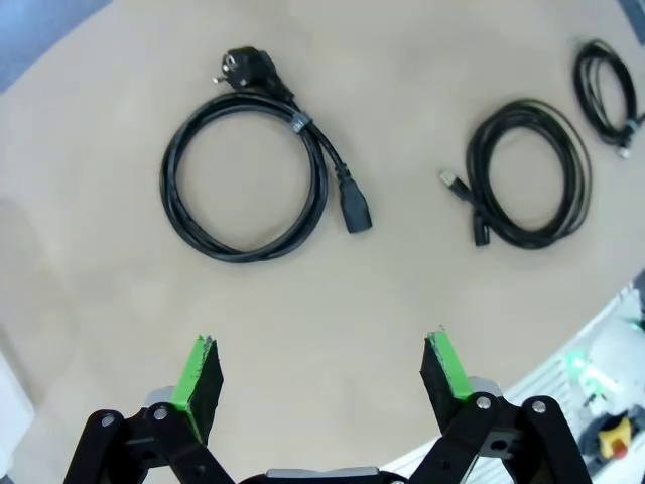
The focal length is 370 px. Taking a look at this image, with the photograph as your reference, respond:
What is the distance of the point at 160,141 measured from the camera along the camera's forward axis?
302 millimetres

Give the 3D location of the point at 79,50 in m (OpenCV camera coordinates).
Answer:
(-0.251, -0.204, 0.276)

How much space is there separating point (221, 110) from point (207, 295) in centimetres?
16.9

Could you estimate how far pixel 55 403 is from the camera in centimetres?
32.2

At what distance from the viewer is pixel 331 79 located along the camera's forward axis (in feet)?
1.02

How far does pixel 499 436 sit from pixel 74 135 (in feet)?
1.30

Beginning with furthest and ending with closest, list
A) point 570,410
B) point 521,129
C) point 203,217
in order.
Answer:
point 570,410
point 521,129
point 203,217

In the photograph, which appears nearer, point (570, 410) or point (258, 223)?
point (258, 223)

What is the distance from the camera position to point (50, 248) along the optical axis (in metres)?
0.30

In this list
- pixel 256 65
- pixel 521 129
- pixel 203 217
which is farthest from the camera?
pixel 521 129

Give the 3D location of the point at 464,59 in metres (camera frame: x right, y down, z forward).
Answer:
(0.146, -0.194, 0.321)

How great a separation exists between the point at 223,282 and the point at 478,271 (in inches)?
9.96

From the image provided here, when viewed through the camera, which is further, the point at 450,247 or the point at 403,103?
the point at 450,247

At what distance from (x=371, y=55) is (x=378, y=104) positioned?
1.95 inches

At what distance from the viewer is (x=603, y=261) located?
37.3cm

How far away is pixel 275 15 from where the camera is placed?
0.972 ft

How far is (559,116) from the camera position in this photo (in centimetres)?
34.1

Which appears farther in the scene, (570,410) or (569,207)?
(570,410)

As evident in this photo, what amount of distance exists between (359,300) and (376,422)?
5.67 inches

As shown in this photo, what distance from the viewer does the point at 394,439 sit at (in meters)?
0.37

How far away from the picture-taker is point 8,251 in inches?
11.61

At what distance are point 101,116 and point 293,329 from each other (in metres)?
0.28

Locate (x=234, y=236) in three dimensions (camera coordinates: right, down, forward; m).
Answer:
(-0.079, -0.011, 0.321)
